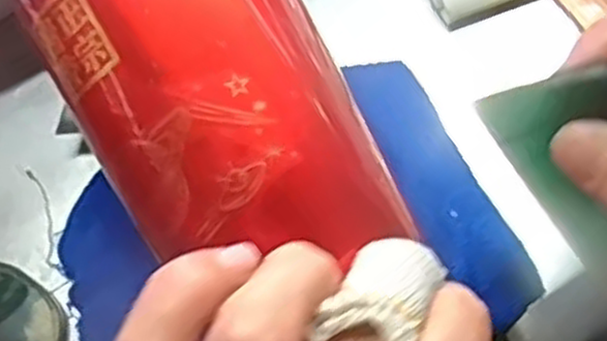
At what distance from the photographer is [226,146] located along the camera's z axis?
0.232m

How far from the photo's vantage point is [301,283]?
18.7 centimetres

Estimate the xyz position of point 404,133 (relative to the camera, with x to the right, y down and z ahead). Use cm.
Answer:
(3.9, -1.4, 30.2)

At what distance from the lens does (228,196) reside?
9.13 inches

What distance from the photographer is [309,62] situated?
10.41 inches

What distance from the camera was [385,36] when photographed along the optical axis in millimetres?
382

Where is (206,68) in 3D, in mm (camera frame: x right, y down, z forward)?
(-27, -30, 236)

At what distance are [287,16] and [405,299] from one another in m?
0.112

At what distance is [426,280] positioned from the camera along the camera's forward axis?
0.208 m

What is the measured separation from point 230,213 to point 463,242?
0.301ft

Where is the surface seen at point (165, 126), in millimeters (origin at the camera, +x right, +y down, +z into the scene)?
(-38, -13, 237)

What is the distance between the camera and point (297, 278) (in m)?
0.188

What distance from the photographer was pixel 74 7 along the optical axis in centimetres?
24.3

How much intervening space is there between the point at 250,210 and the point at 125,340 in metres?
0.057

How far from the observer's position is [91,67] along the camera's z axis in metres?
0.245
